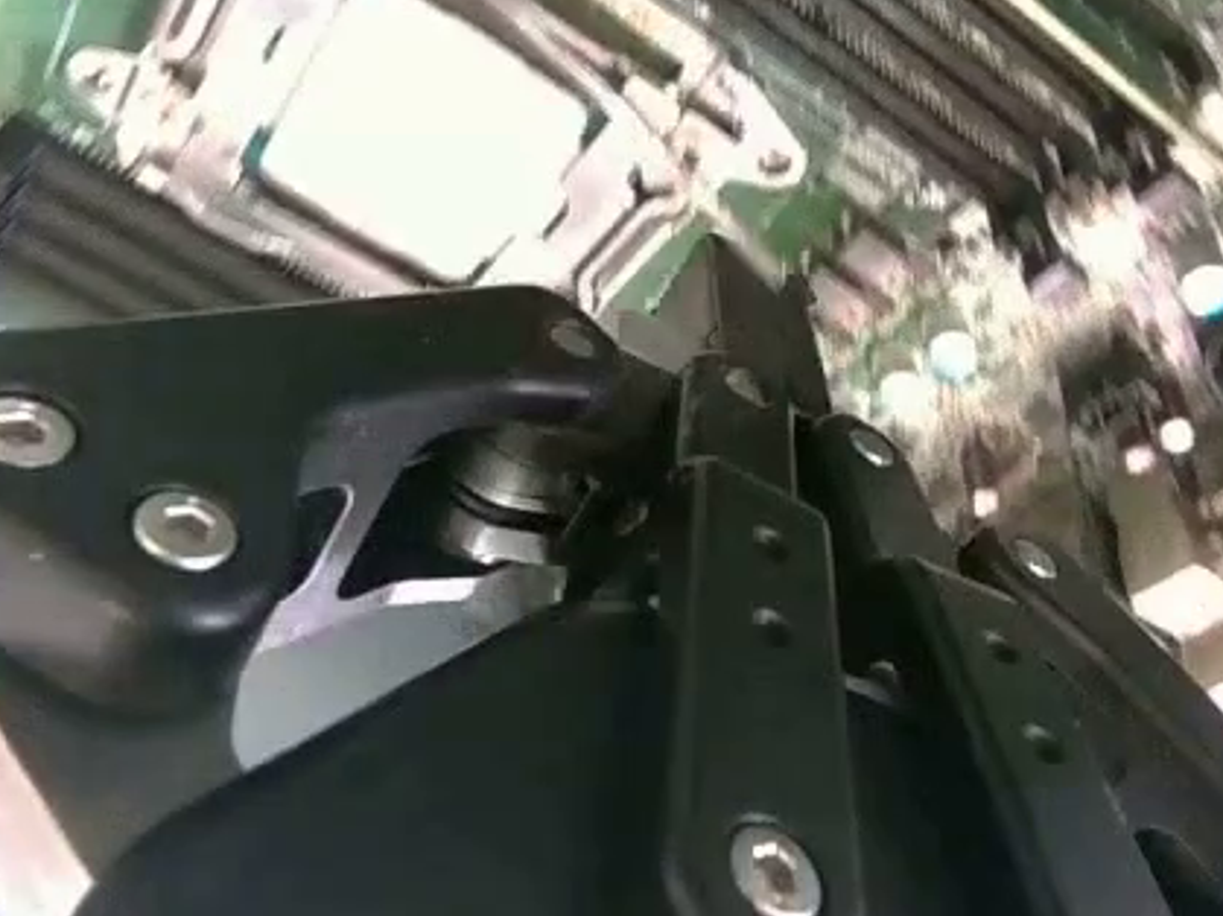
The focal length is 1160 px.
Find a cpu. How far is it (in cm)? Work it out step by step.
Location: (427, 129)
Opposite edges: (307, 66), (552, 213)
Apparent span = sqrt((552 - 307)^2 + (213 - 66)^2) = 286 px
Real span ≈ 4.4 cm
Depth = focal length * real span / apparent span = 1160 * 4.4 / 286 = 17.8 cm
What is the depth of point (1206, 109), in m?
0.151
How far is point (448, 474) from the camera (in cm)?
11.2
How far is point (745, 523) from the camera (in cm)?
9.5
